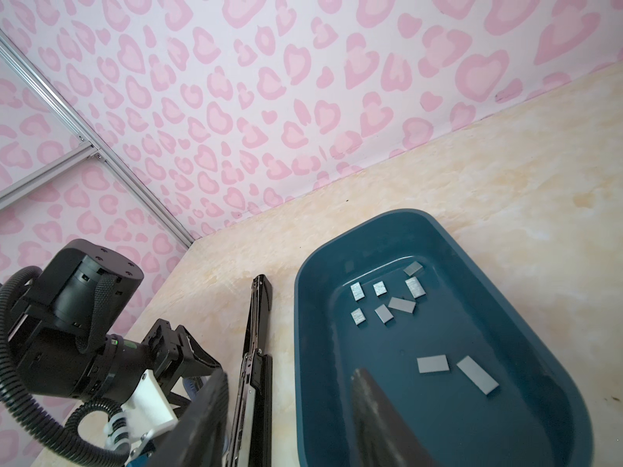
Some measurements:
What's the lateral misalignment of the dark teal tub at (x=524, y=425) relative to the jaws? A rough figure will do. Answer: right 16 cm
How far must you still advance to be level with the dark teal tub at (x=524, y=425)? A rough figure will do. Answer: 4 cm
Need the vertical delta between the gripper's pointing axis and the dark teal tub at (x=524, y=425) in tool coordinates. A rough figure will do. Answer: down 9 cm
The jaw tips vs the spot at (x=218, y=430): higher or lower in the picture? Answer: higher
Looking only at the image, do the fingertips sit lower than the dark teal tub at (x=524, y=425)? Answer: no
